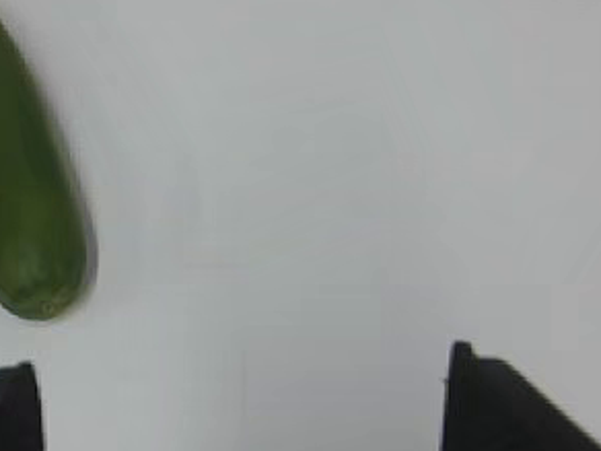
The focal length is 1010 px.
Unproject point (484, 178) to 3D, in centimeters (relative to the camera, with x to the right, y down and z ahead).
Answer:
(7.4, -1.9, 41.2)

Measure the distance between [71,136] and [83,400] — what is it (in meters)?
0.12

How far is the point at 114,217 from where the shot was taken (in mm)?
394

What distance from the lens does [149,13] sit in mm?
459

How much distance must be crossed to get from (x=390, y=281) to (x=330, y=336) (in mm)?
33

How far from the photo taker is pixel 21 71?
39.5 cm

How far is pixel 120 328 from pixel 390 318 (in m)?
0.10

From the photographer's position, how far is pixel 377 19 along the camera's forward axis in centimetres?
46.1

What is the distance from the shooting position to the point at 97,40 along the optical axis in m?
0.45

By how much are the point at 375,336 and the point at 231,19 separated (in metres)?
0.17

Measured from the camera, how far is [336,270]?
38.4 cm

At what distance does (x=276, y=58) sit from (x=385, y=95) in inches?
2.03

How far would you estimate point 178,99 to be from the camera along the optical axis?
430 mm

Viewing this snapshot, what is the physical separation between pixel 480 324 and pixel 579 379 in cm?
3.9

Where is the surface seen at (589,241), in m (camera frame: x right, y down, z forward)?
(0.111, 0.006, 0.397)

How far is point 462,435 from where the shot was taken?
0.11 metres

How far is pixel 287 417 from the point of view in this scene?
13.78 inches

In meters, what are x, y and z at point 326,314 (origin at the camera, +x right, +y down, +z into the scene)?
(0.009, 0.033, 0.374)
